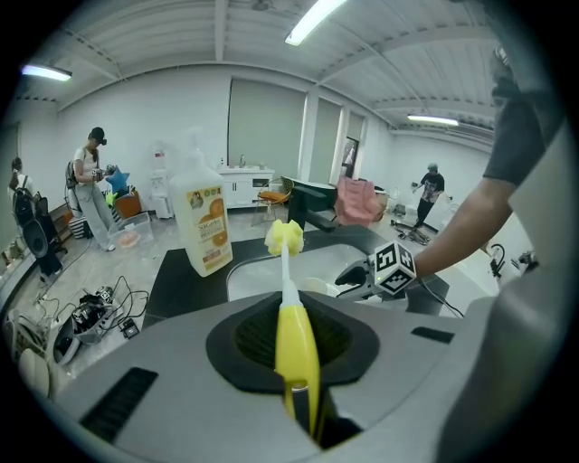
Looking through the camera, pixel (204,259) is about 25.3 centimetres away.
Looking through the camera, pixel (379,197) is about 248.8 centimetres away.
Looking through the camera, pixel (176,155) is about 180.4 centimetres away.
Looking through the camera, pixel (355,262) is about 33.9 centimetres away.
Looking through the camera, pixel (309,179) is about 314.0 centimetres away.
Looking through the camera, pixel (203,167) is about 20.9 centimetres away.
